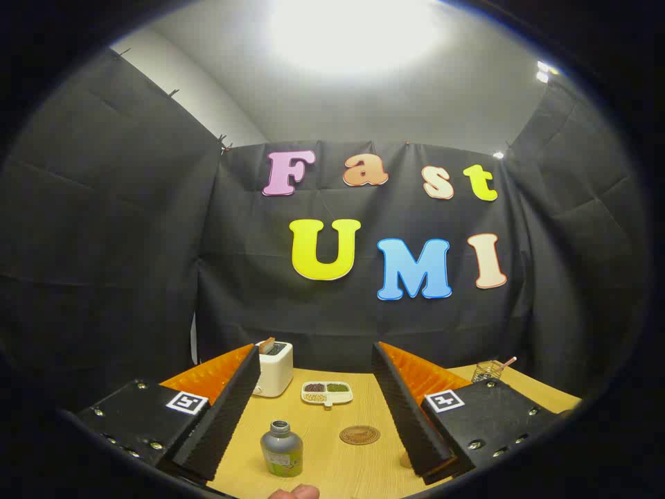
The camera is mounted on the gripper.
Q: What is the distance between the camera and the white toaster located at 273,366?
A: Roughly 20.1 inches.
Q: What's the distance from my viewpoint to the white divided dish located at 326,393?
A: Estimated at 21.0 inches.
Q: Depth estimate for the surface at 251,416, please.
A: Close to 15.0 inches.
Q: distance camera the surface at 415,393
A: Estimated at 3.3 inches.
